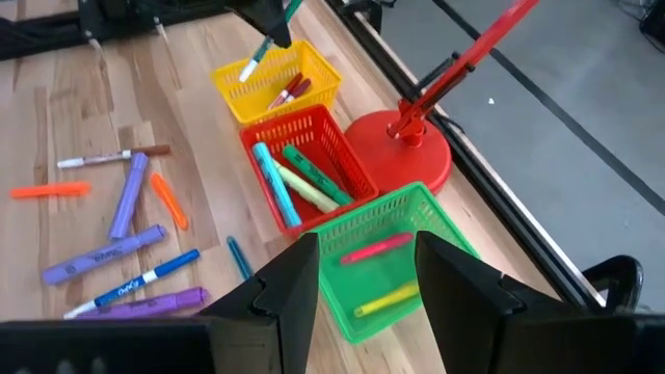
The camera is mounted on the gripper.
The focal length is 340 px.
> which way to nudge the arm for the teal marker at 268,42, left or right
left
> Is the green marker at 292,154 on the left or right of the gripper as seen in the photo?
left
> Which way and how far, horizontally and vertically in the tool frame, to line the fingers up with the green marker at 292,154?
left 7.2cm, down 5.8cm
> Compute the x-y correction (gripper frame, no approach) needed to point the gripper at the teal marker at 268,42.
left 9.8cm, up 7.7cm
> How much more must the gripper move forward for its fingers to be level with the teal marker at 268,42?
34.7cm
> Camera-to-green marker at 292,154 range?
43.4cm
